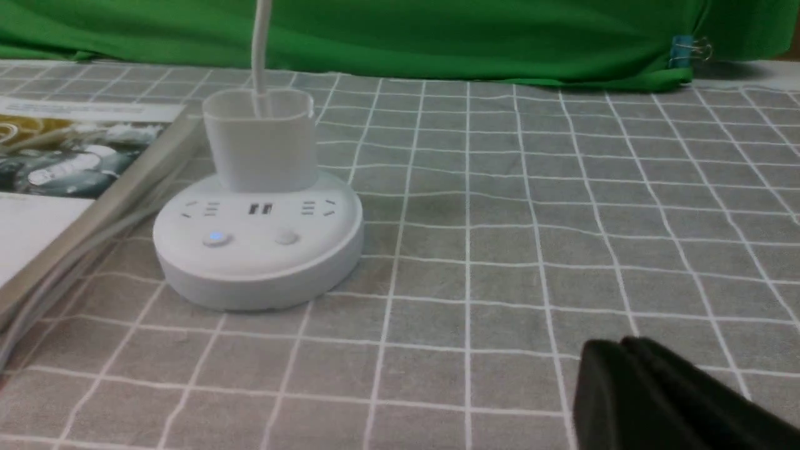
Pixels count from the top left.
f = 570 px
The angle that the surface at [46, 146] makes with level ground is 1 deg.
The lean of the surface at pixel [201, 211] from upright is 89 deg.
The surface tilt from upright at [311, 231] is 89 deg.
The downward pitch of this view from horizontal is 36 deg.
